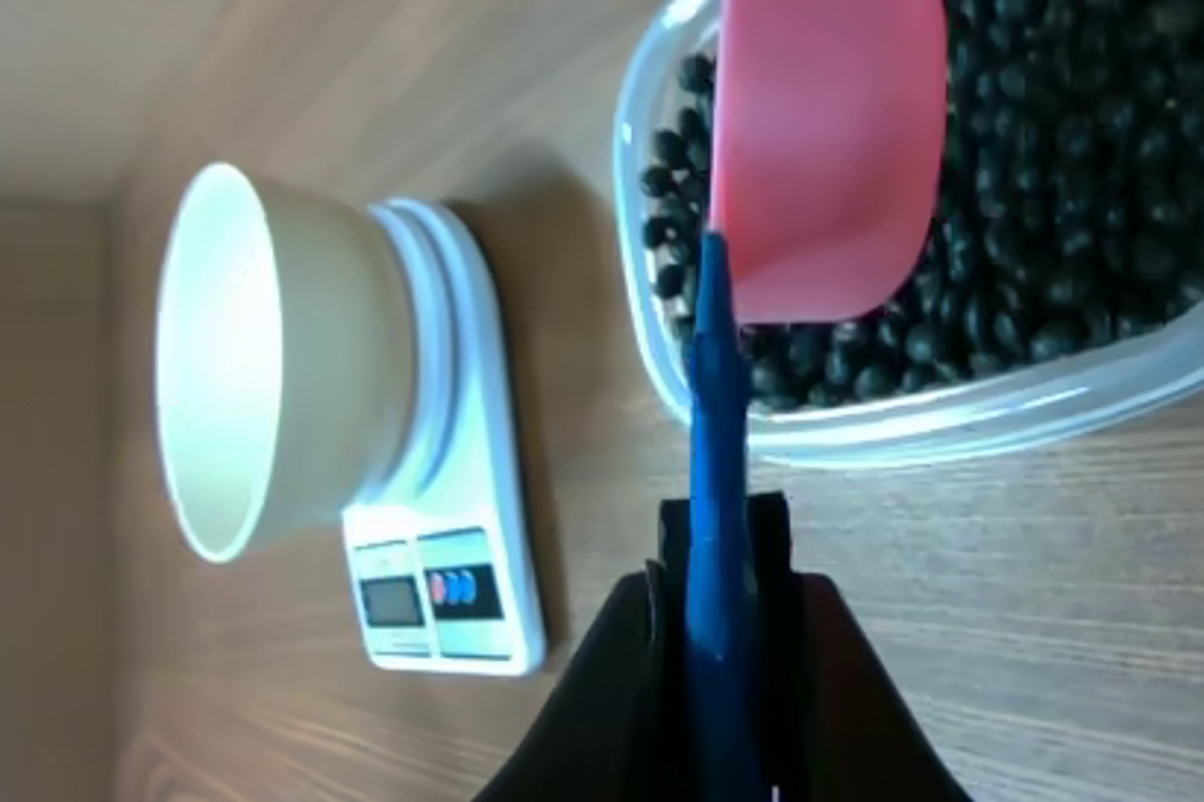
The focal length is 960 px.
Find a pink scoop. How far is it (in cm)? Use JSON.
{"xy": [832, 36], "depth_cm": 13.4}
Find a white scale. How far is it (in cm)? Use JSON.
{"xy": [444, 597], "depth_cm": 42.0}
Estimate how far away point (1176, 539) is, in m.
0.216
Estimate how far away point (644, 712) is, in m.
0.068
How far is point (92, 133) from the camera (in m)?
0.898
